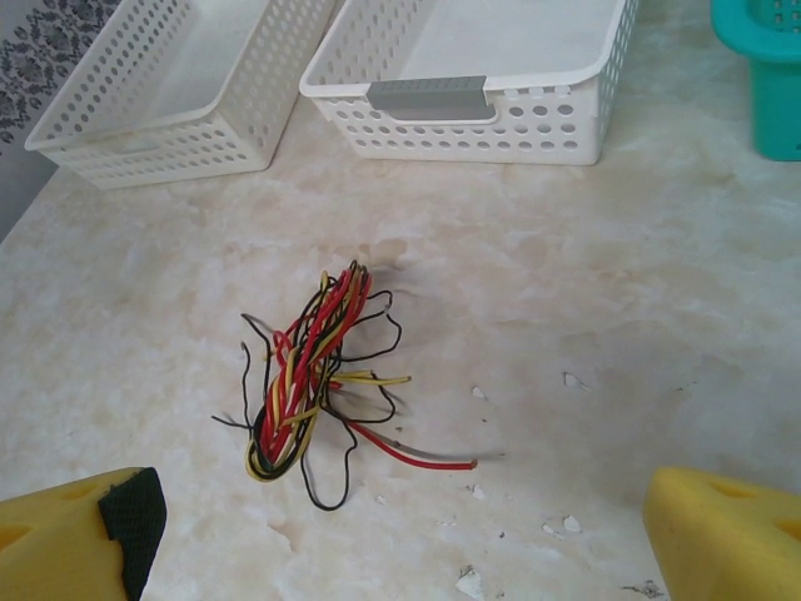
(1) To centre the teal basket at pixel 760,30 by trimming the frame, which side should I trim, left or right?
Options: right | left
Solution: left
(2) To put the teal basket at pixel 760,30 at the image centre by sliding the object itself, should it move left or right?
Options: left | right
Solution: left
